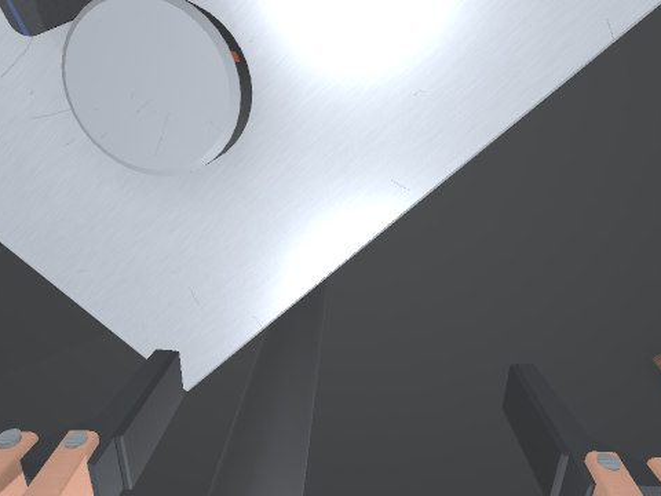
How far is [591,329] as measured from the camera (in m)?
1.335

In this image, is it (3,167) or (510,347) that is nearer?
(3,167)

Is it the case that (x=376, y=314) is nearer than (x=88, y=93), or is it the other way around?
(x=88, y=93)

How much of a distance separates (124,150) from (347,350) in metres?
1.257

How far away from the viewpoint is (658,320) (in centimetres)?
131.2

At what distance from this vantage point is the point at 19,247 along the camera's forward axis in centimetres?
27.9

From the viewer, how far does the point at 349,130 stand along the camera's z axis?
24.3cm

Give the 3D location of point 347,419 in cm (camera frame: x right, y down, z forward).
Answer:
(6.2, 59.8, 150.8)

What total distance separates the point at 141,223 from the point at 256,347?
3.947ft

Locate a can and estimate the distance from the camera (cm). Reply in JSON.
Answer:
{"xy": [156, 83], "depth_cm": 20.5}

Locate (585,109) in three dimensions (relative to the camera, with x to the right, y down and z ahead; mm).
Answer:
(664, -359, 1102)

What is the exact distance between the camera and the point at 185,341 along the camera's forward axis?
29.9 cm

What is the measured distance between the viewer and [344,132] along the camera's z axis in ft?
0.798

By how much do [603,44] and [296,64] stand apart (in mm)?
160

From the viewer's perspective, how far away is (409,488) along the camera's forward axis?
161.5 cm

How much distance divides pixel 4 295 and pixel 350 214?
60.48 inches

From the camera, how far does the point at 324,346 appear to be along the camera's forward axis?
140.3 cm

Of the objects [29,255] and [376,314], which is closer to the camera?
[29,255]
